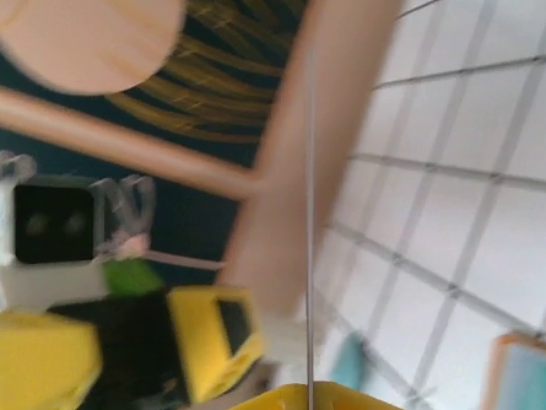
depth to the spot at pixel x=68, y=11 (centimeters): 64.6
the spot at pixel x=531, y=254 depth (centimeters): 33.0
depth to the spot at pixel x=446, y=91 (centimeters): 49.6
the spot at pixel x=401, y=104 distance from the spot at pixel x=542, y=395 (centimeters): 38.5
